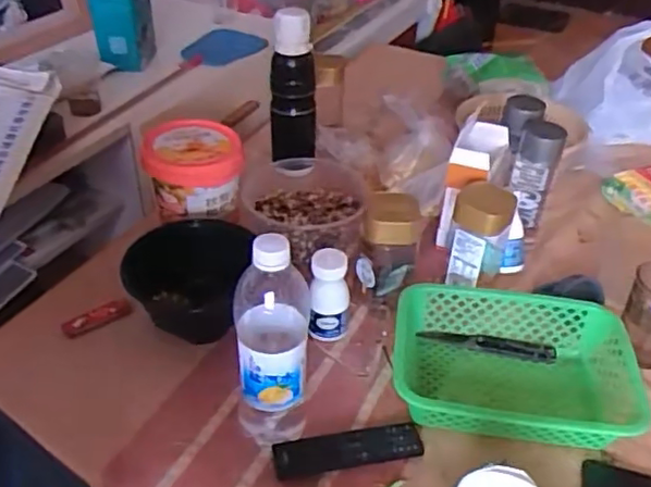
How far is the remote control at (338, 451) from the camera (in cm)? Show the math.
Opposite edges: (273, 463), (419, 436)
True size across the view ≈ 14.6 cm
Size in pixels = √((419 - 273)² + (463 - 436)²) = 148 px
Focal length ≈ 650 px
Depth = focal length × true size / size in pixels = 650 × 14.6 / 148 = 64.1 cm
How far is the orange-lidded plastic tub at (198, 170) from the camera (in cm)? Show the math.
Opposite edges: (140, 158), (244, 158)
True size across the view ≈ 14.2 cm
Size in pixels = 244 - 140 = 104 px
Depth = focal length × true size / size in pixels = 650 × 14.2 / 104 = 88.8 cm
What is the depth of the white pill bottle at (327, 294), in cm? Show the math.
Opposite edges: (331, 248), (328, 341)
True size across the view ≈ 10.8 cm
Size in pixels = √((331 - 328)² + (341 - 248)²) = 93 px
Depth = focal length × true size / size in pixels = 650 × 10.8 / 93 = 75.5 cm
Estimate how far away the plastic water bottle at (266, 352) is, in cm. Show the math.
Opposite edges: (271, 233), (271, 444)
True size across the view ≈ 19.5 cm
Size in pixels = 444 - 233 = 211 px
Depth = focal length × true size / size in pixels = 650 × 19.5 / 211 = 60.1 cm
